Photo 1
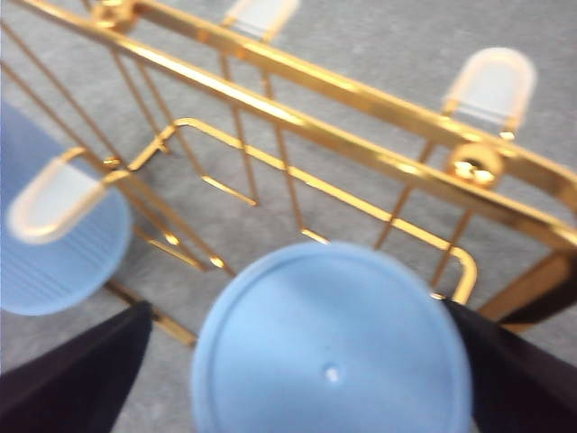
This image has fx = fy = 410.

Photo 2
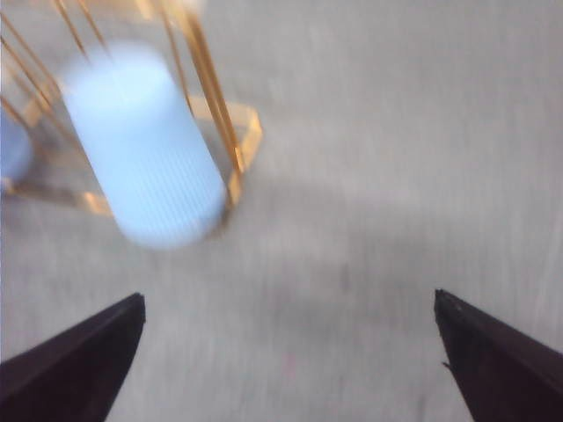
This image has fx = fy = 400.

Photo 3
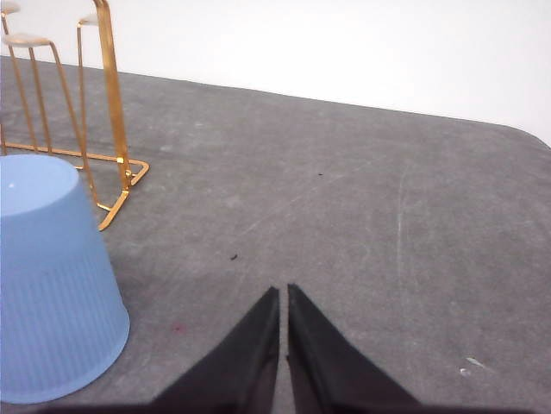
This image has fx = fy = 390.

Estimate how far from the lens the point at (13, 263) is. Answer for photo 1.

I'd estimate 17.5 centimetres.

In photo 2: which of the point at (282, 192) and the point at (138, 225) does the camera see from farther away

The point at (282, 192), I'd say.

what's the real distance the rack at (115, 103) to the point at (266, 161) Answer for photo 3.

That's roughly 18.8 centimetres.

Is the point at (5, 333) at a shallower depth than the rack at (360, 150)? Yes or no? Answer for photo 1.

no

